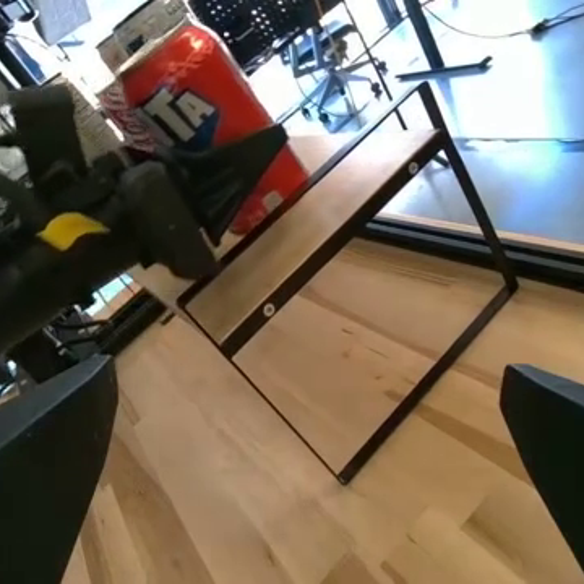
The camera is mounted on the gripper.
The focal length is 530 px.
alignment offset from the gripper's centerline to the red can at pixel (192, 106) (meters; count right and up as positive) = (-0.05, 0.05)
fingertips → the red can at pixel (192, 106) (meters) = 0.22
